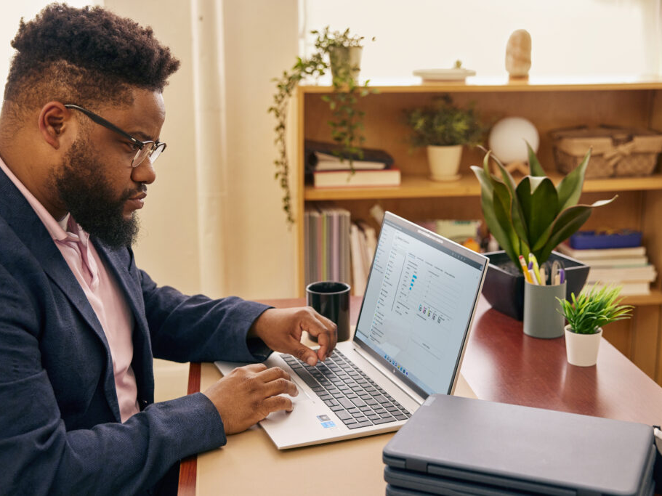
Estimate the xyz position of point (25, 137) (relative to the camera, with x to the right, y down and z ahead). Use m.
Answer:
(-0.46, -0.17, 1.08)

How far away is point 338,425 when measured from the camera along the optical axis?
1078 millimetres

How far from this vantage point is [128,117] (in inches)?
43.2

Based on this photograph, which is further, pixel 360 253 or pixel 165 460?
pixel 360 253

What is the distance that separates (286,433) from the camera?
3.46ft

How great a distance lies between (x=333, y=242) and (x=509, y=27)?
3.55 ft

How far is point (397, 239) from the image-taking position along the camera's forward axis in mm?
1287

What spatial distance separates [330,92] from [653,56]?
134 cm

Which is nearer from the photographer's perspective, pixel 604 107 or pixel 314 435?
pixel 314 435

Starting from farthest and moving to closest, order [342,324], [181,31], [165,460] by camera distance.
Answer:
[181,31], [342,324], [165,460]

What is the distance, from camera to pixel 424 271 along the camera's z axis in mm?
1178

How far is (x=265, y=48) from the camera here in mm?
2636

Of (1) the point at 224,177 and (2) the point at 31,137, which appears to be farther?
(1) the point at 224,177

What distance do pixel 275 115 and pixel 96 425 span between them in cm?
174

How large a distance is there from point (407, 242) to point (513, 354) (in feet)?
1.14

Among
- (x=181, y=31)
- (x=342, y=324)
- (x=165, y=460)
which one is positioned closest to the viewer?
(x=165, y=460)

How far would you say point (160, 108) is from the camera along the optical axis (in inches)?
45.6

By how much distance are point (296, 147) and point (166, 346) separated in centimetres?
123

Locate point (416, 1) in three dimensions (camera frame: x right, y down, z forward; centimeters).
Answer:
(32, -94, 271)

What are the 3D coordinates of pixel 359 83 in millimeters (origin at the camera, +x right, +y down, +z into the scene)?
(102, -594, 2578)

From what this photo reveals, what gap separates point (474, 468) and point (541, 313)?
78cm

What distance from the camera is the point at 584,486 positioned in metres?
0.71

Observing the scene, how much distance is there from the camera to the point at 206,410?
1059 millimetres
